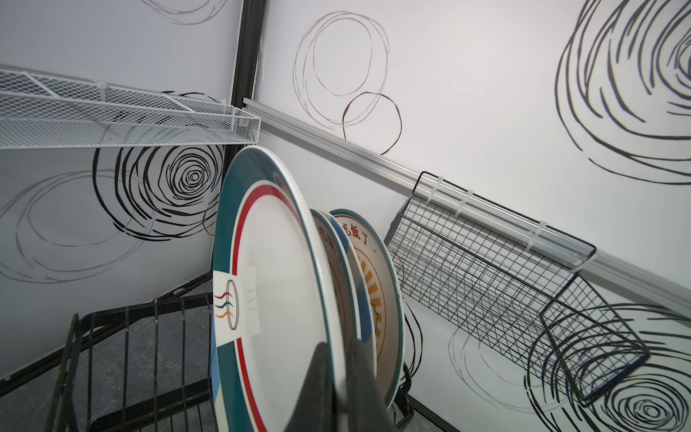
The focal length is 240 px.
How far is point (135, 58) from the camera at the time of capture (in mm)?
366

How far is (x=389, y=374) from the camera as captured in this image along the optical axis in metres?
0.187

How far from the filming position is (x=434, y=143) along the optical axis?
42.9 centimetres

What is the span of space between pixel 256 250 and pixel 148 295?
557 millimetres

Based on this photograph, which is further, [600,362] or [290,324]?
[600,362]

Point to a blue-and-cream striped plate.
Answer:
[363,300]

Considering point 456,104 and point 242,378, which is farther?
point 456,104

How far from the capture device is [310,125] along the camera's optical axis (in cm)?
49.9

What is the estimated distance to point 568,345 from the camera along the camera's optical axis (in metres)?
0.415

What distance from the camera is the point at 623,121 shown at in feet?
1.062

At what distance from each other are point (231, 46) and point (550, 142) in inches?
23.34

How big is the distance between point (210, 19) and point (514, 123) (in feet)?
1.786

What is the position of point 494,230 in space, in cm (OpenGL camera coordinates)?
(25.5, -2.3, -39.3)

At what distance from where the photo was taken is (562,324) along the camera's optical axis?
413 mm

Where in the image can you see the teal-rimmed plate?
(276,300)

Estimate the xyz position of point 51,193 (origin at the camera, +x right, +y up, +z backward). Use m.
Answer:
(-0.412, 0.030, -0.348)

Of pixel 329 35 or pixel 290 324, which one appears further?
pixel 329 35

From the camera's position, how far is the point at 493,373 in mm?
478

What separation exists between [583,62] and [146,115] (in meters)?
0.635
